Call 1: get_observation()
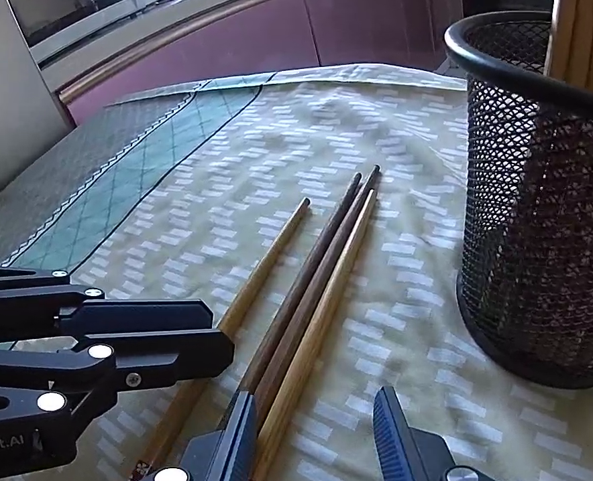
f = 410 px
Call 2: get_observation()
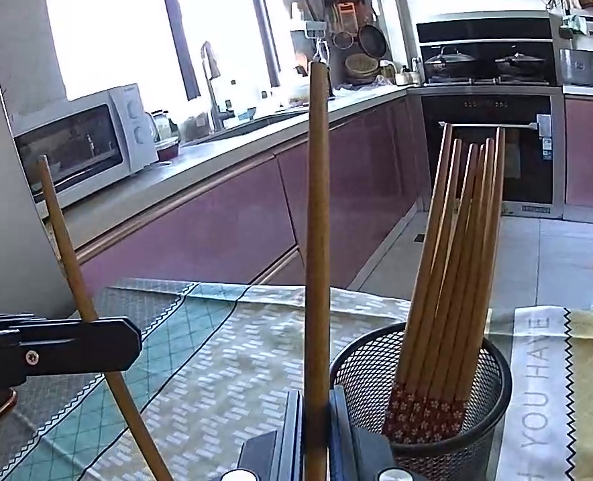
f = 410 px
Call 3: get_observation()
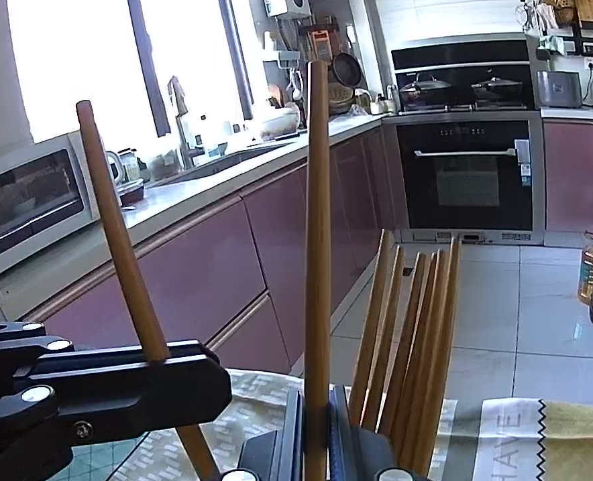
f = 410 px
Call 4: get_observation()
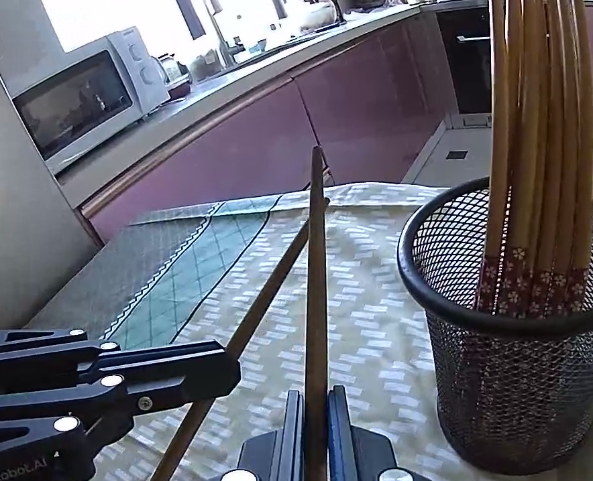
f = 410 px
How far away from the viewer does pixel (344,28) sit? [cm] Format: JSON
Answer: {"result_cm": 143.3}
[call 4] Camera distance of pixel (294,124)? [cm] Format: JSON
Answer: {"result_cm": 111.0}
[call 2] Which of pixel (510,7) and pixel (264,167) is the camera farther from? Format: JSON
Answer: {"result": "pixel (510,7)"}
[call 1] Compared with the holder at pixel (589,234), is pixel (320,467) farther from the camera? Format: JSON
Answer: {"result": true}
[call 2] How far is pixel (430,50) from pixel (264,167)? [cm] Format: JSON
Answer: {"result_cm": 180.2}
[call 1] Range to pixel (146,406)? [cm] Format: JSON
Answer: {"result_cm": 14.1}
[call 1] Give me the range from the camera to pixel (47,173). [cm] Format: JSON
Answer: {"result_cm": 36.9}
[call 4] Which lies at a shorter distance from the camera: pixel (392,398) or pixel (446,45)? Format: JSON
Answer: {"result": "pixel (392,398)"}
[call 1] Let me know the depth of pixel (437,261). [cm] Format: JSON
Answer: {"result_cm": 15.7}
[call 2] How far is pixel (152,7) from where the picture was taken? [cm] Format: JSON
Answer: {"result_cm": 153.2}
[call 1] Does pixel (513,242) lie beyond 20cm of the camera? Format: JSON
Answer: {"result": false}
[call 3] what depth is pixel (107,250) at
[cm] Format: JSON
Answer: {"result_cm": 76.8}
